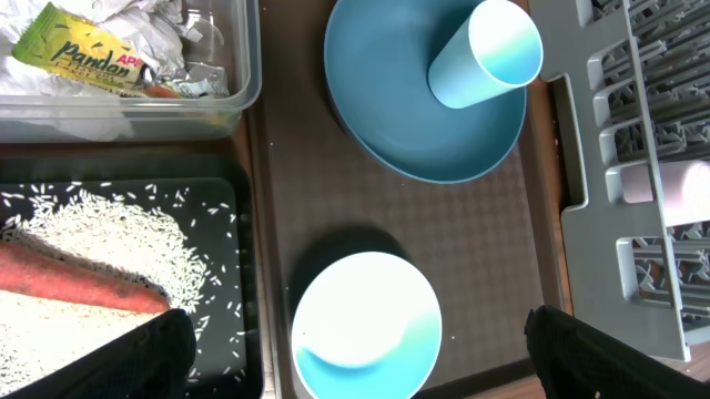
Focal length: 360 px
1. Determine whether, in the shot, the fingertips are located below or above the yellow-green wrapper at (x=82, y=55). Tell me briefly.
In the shot, the fingertips are below the yellow-green wrapper at (x=82, y=55).
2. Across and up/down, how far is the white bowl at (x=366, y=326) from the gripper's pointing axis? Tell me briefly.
Shift 8 mm to the right and 162 mm down.
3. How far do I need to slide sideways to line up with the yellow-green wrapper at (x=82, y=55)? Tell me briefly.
Something like 190 mm to the left.
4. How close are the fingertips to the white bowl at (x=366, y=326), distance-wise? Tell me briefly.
Approximately 228 mm.
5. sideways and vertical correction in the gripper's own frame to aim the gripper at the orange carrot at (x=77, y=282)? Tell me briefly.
It's 182 mm to the left and 78 mm down.
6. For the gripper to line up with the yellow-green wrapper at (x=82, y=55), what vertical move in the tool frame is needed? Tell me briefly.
Roughly 53 mm up.
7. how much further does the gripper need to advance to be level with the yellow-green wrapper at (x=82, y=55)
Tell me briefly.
195 mm more.
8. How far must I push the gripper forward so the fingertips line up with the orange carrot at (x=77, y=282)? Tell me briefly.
114 mm or so.
